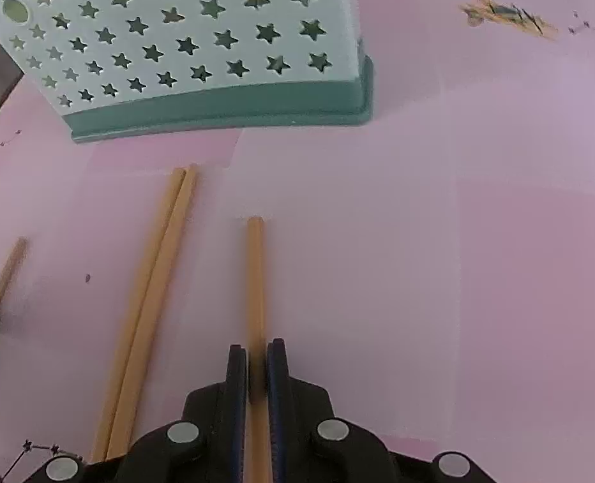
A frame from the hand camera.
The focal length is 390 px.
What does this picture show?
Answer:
It shows a black gripper at a thin tan stick on a pink surface, with more sticks and a pale green and white container nearby.
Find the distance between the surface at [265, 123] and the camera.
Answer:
17.6 centimeters
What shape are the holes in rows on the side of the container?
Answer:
They are shaped like five-pointed stars.
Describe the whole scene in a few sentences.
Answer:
A black two-fingered gripper is positioned around a thin tan stick on a pink surface. Two similar sticks lie side by side to its left, and the end of another is visible at the left edge. At the top are a pale container with a green base and a small pile of yellowish bits.
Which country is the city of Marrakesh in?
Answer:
Marrakesh is in Morocco.
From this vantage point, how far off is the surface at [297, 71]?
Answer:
15.0 centimeters
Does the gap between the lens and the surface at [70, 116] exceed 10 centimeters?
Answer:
Yes
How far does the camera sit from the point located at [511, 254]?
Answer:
12.5 centimeters
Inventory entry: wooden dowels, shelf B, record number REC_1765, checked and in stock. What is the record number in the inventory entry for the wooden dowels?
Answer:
The record number is REC_1765.
